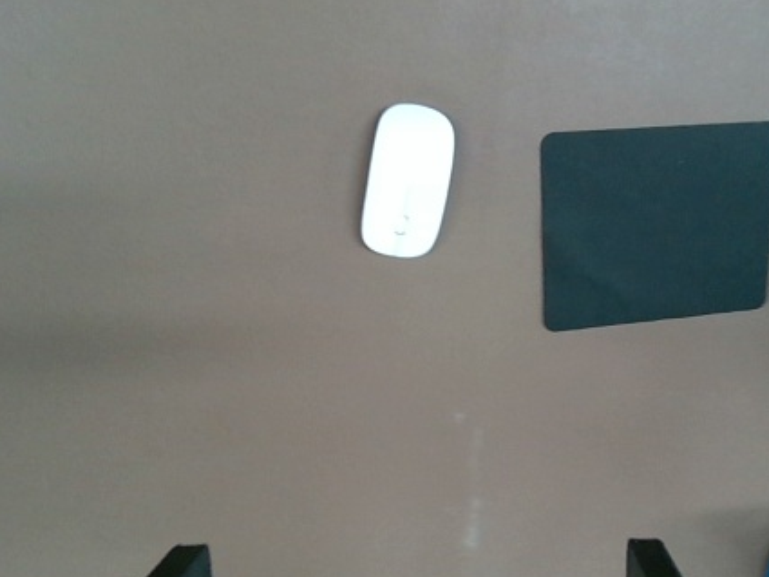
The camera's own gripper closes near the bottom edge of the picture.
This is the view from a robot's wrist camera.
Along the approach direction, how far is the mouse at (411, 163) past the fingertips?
14.0 inches

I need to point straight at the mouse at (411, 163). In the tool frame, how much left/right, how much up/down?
left: 1.2 inches / up: 4.8 inches

